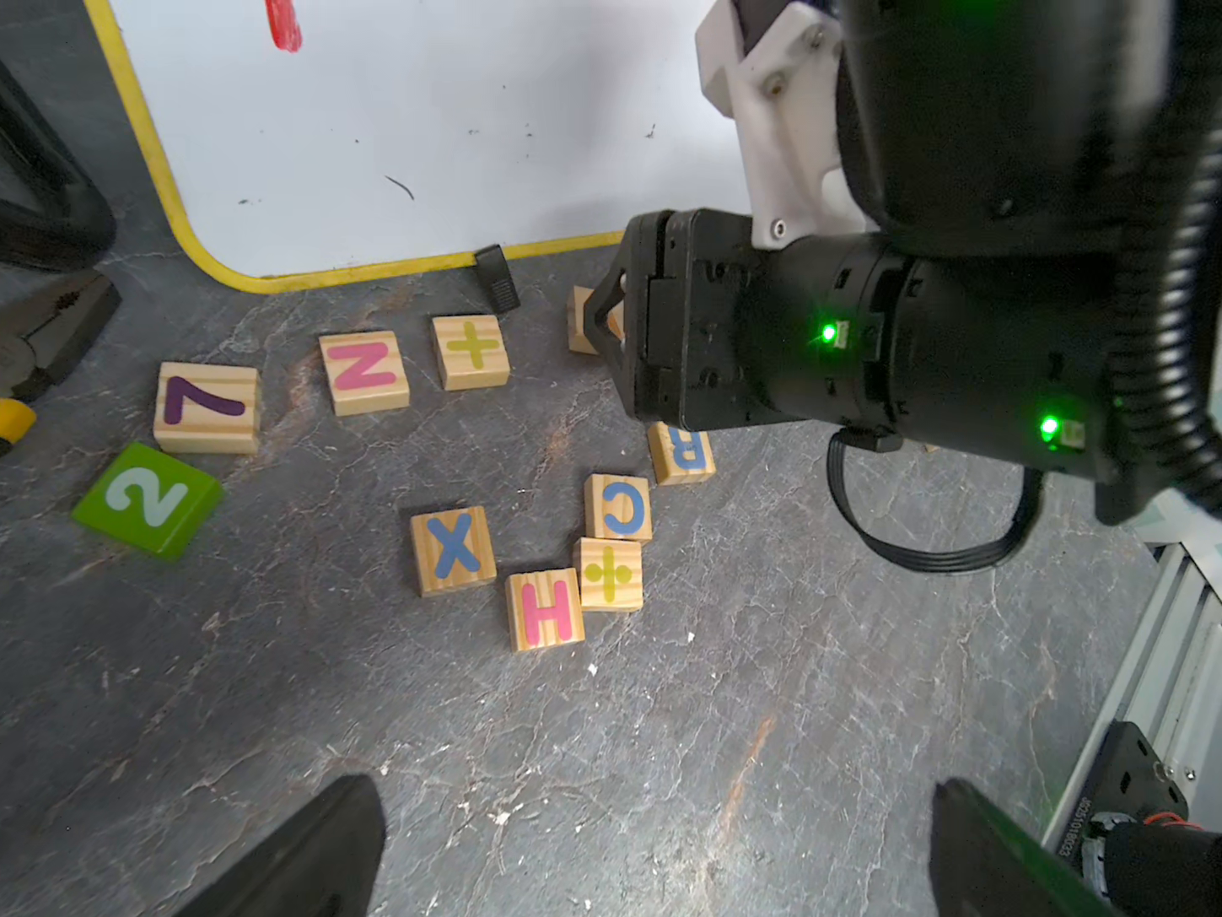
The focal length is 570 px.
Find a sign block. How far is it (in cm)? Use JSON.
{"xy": [449, 536], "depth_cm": 23.2}
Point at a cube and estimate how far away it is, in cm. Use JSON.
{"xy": [471, 353], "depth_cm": 26.3}
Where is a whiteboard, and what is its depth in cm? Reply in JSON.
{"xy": [449, 128], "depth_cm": 23.4}
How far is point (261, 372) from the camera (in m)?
0.235
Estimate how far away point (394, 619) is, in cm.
22.7
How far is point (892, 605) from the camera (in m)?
0.342
